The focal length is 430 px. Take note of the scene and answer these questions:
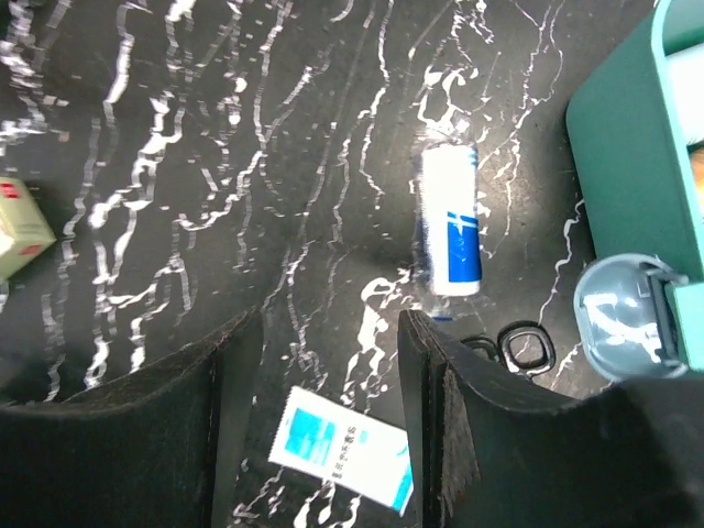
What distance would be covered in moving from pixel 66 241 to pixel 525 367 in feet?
1.126

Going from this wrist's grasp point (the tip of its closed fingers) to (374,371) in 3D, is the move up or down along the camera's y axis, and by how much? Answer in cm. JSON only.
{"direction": "down", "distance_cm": 5.2}

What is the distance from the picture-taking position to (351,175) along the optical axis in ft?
0.904

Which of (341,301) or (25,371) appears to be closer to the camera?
(341,301)

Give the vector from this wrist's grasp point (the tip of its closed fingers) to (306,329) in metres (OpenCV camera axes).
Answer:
(-0.024, 0.025, 0.147)

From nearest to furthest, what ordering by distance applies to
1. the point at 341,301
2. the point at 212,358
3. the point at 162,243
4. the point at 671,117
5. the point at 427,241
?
the point at 212,358
the point at 671,117
the point at 427,241
the point at 341,301
the point at 162,243

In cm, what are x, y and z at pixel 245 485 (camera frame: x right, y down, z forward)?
(-8.1, 16.4, 32.4)

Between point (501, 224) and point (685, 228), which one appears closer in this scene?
point (685, 228)

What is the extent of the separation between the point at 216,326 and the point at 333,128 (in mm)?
161

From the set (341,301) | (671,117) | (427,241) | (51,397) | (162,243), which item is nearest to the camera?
(671,117)

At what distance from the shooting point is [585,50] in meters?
0.237

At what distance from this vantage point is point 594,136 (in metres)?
0.196

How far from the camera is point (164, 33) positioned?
29.0 cm

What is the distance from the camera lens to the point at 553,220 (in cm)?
25.3

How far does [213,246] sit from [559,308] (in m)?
0.229

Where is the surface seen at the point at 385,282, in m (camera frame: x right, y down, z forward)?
(0.021, 0.009, 0.280)

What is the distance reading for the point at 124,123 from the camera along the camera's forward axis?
1.004 feet

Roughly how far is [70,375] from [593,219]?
393 millimetres

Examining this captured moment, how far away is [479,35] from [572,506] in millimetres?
264

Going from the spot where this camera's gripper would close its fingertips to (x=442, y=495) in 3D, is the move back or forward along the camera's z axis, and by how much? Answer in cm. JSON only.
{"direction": "back", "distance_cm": 6.6}

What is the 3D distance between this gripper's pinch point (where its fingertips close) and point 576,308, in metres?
0.090

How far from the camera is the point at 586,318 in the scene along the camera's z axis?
15.7 cm

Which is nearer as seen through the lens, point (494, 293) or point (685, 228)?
point (685, 228)

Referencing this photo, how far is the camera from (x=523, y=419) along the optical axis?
46 mm

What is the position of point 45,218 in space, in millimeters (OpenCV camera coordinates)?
(-238, -39, 332)

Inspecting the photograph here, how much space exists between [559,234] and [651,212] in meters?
0.102

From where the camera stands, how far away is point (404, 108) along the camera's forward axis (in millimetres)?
263
